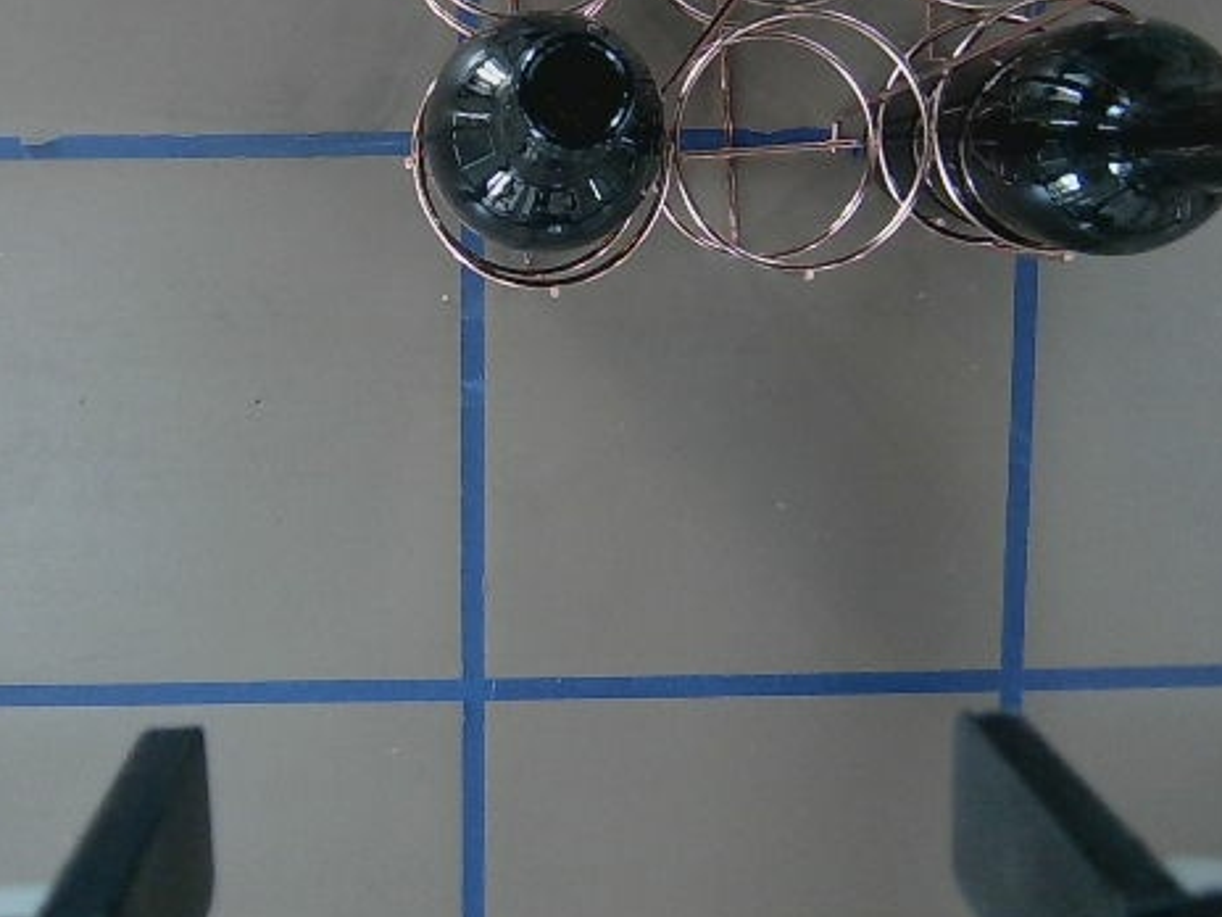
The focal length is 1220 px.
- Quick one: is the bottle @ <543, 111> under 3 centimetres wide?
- no
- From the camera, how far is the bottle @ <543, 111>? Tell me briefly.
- Around 26.2 centimetres.
